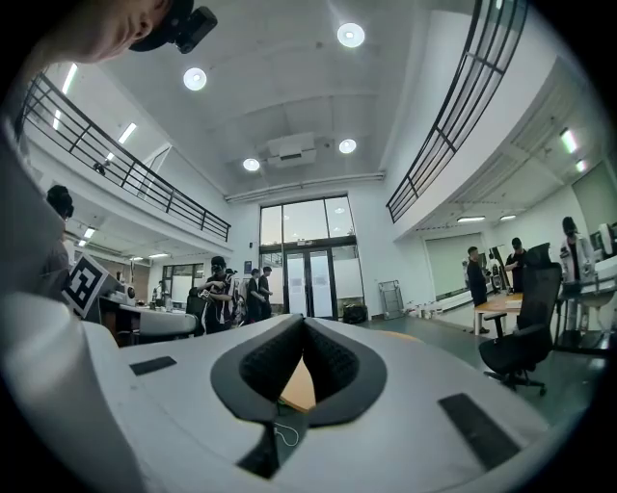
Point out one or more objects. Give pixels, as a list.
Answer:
- table [298, 385]

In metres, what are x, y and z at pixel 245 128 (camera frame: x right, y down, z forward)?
(-1.771, -3.499, 3.487)

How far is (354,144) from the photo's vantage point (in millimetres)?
3436

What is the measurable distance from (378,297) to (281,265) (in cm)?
317.2

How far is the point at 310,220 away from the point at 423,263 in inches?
158.07

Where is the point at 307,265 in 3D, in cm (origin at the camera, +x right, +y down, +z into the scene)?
(7.9, 65.6, 468.3)

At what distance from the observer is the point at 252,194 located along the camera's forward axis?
4.95m

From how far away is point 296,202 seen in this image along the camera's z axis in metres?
5.36

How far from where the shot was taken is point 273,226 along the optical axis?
5.19 m

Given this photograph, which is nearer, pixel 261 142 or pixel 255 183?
pixel 261 142

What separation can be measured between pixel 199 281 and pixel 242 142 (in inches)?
207.49

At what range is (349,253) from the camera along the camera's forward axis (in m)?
4.59

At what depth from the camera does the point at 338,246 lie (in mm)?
4694

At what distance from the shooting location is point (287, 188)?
192.43 inches

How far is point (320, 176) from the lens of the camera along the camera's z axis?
4.93 m

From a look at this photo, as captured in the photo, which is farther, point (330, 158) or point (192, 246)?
point (330, 158)

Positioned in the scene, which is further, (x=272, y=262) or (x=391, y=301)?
(x=272, y=262)

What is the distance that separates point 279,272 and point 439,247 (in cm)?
557.3
